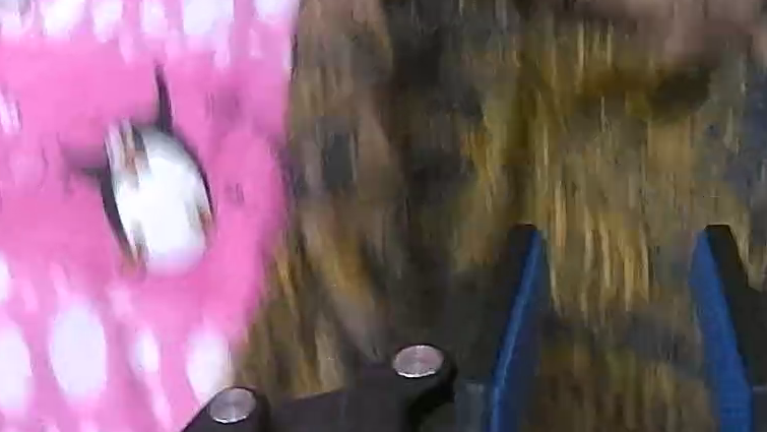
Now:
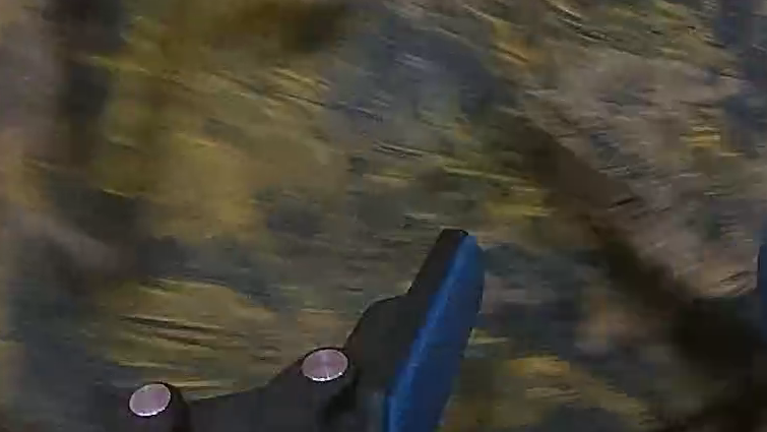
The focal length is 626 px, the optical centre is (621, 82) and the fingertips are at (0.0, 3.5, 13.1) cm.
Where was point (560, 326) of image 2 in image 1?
out of view
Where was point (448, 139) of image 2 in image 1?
out of view
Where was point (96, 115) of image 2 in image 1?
[450, 193]
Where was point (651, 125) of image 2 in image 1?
out of view
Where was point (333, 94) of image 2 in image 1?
[713, 151]
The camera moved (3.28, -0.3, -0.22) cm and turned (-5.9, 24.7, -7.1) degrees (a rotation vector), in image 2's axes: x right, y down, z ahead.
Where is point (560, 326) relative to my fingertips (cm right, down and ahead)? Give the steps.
Same point in image 1: out of view, so can't triangulate
Estimated depth ~ 17.2 cm
Right of the camera ~ -1.8 cm
Down from the camera ~ 7.1 cm
From the fingertips = (right, down, depth) - fingertips = (-1.8, 7.1, 17.2) - (0.0, 3.5, 13.1) = (-1.8, 3.6, 4.1) cm
If I closed now, would that point be between the fingertips? no
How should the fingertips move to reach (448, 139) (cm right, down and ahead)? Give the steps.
Same point in image 1: out of view, so can't triangulate
Estimated depth ~ 17.7 cm
Right of the camera = (x - centre x) * depth / focal length = (448 - 621) * 17.7 / 626 = -4.9 cm
Down from the camera = (y - centre y) * depth / focal length = (139 - 82) * 17.7 / 626 = 1.6 cm
From the fingertips = (right, down, depth) - fingertips = (-4.9, 1.6, 17.7) - (0.0, 3.5, 13.1) = (-4.9, -1.9, 4.6) cm
If I closed now, would that point be between the fingertips? no
